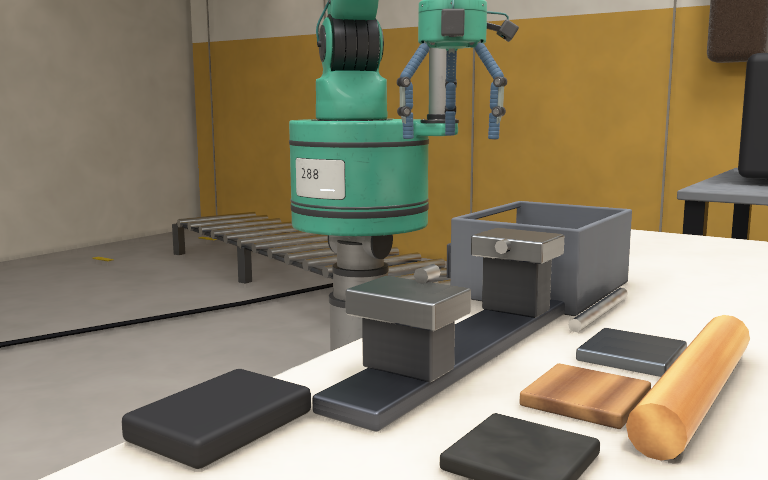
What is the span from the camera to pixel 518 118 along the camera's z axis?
14.929 feet

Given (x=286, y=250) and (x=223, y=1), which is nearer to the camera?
(x=286, y=250)

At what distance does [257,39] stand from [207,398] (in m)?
5.39

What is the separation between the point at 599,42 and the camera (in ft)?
13.79

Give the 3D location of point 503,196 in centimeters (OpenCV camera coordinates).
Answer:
(76.0, -27.7, 468.7)

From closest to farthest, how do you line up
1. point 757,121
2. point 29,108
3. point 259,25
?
point 757,121, point 29,108, point 259,25

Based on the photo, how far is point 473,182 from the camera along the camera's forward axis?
4.79 m

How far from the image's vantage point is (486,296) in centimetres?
87.9

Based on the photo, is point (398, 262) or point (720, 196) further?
point (398, 262)

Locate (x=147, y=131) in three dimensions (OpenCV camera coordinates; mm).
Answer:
(-1895, -869, 5905)

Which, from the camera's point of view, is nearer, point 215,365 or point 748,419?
point 748,419

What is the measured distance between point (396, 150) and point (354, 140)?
0.10 metres

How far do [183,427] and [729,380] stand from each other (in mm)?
504

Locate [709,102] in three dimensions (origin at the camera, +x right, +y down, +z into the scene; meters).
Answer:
(1.733, -0.732, 3.925)

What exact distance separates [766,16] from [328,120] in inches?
112.59

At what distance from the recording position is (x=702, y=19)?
3.88 m

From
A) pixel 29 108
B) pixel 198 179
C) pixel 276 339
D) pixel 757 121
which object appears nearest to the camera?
pixel 757 121

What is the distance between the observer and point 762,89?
2335 mm

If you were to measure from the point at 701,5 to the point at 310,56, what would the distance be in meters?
2.68

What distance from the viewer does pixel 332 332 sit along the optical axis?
1.86 meters

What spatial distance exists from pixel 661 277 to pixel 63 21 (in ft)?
16.94

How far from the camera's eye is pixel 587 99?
4291mm

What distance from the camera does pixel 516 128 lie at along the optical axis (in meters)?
4.57
